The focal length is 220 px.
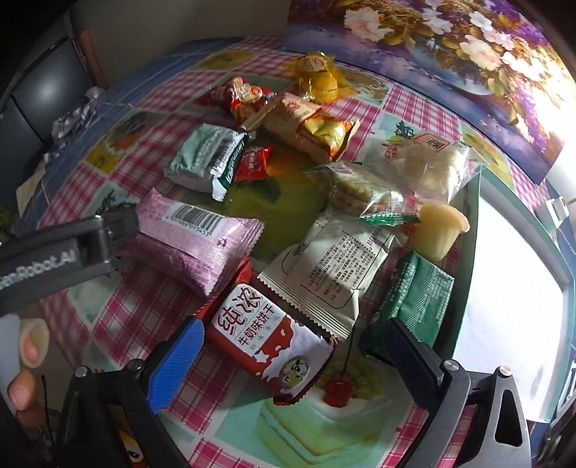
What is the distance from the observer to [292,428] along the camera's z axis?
11.0 cm

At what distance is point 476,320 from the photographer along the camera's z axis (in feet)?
0.44

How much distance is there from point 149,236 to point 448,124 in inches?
15.64

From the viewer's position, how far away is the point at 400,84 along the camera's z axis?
0.876ft

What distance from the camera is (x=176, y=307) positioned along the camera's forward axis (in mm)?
140

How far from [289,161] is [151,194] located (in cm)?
12.0

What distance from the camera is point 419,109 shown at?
23.8cm

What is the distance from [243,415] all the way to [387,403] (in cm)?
9.8

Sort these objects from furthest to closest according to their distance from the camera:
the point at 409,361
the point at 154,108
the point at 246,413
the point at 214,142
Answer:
the point at 154,108 → the point at 214,142 → the point at 246,413 → the point at 409,361

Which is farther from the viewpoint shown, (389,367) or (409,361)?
(389,367)

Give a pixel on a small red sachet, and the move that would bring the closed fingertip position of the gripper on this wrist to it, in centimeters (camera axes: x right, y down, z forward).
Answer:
[253, 161], offset (-3.2, -11.2, 4.0)

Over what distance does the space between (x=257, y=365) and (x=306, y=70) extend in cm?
29.0

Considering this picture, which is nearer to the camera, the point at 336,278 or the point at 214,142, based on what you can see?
the point at 336,278

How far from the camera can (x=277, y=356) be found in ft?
0.36

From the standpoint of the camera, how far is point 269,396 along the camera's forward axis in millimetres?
120

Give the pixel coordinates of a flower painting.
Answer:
(449, 40)

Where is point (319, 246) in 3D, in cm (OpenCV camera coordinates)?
(1.7, -0.4, 13.5)

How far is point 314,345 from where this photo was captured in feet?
0.37

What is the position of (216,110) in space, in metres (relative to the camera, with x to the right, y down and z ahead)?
(-0.093, -0.176, 0.219)
